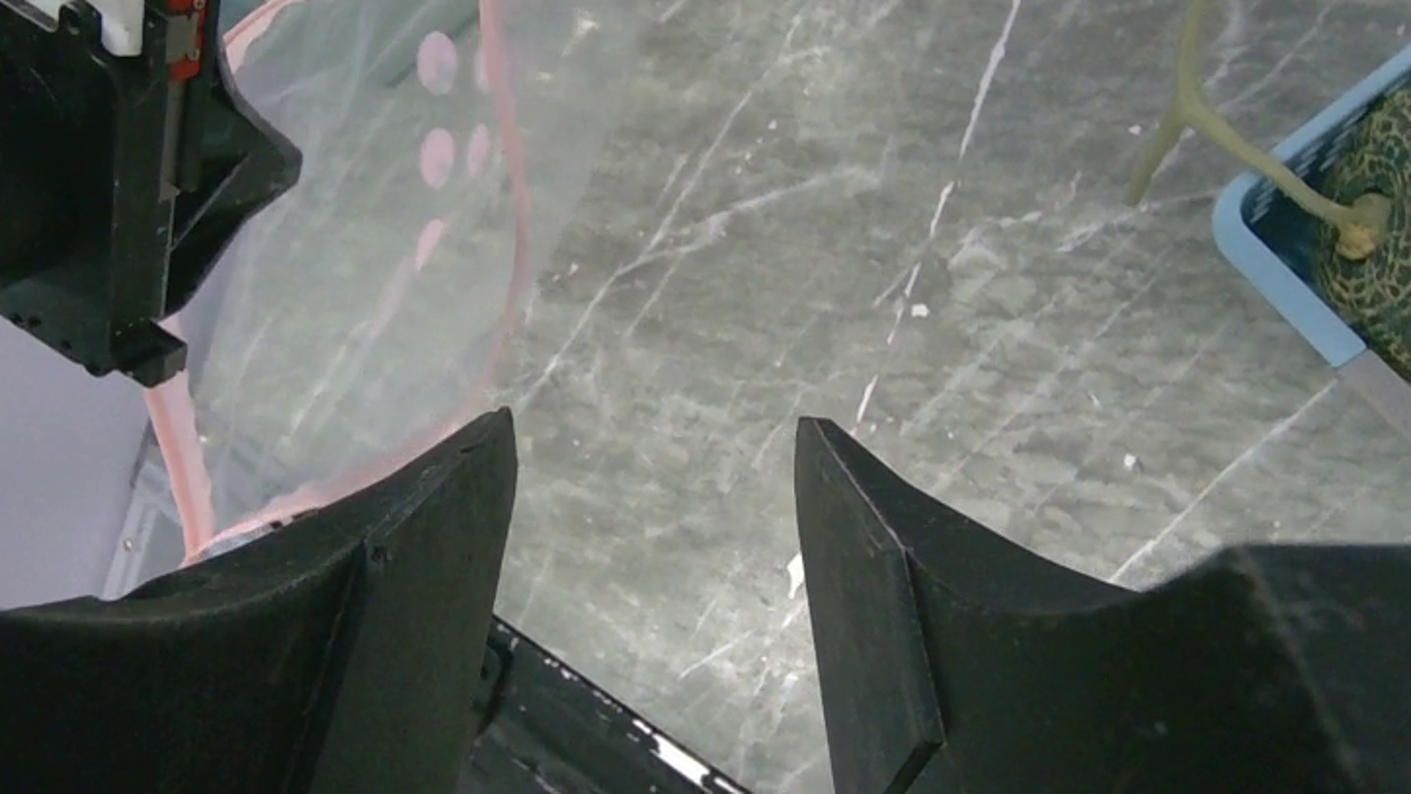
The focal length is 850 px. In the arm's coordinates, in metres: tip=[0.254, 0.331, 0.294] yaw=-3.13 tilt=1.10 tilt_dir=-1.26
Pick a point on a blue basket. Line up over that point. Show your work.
Blue basket: at (1261, 227)
Going straight down, the gripper lands at: (980, 445)
Error right in the image ≈ 0.112 m
Error up in the image ≈ 0.076 m
Image right, in the arm's axes = (cos(yaw), sin(yaw)) = (cos(-3.13), sin(-3.13)) = (-1.000, -0.012)
Image up, in the arm's axes = (-sin(yaw), cos(yaw)) = (0.012, -1.000)
Move = error right * image right + error up * image up = 0.112 * (-1.000, -0.012) + 0.076 * (0.012, -1.000) = (-0.111, -0.077) m
Goal = tip + move = (0.254, 0.331) + (-0.111, -0.077) = (0.143, 0.254) m
Length of the move = sqrt((-0.111)^2 + (-0.077)^2) = 0.135 m
Lined up already (within 0.02 m)? 0.135 >= 0.02, so no
